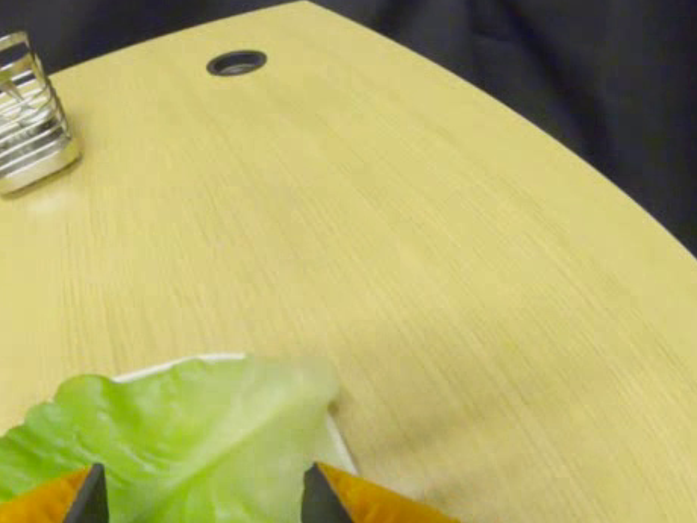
Is a lettuce leaf in the frame? Write 1 for yes and 0 for no. Answer: 1
Does the wooden tabletop at (494, 263) lie beyond 20 inches of the camera? Write 1 for yes and 0 for no. Answer: 0
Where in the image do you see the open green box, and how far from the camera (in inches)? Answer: no open green box in view
